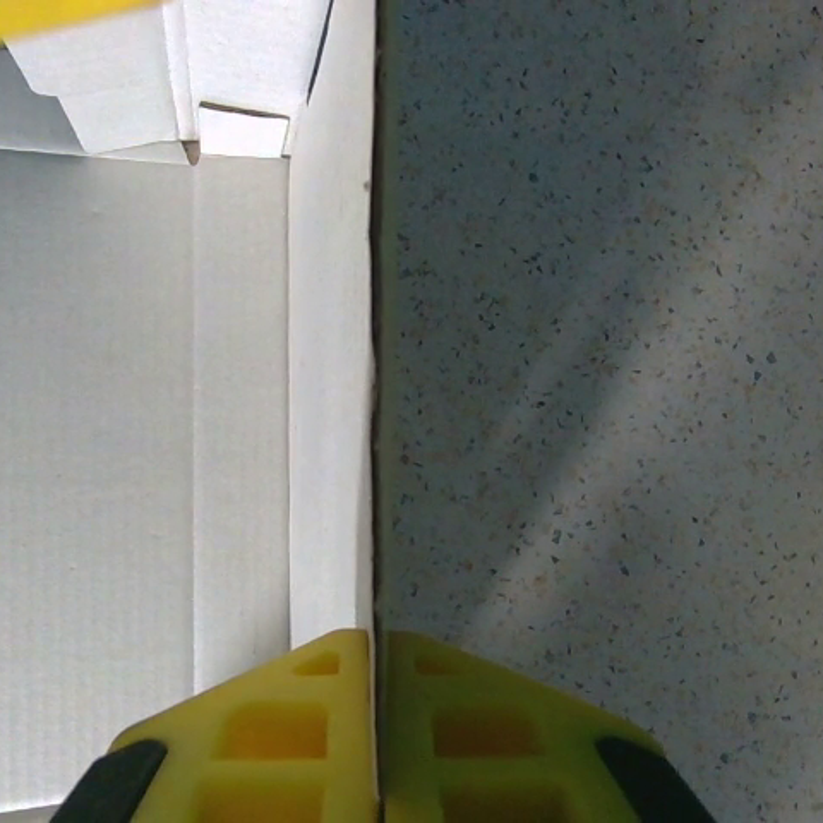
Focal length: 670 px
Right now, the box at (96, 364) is 14 cm from the gripper tips.
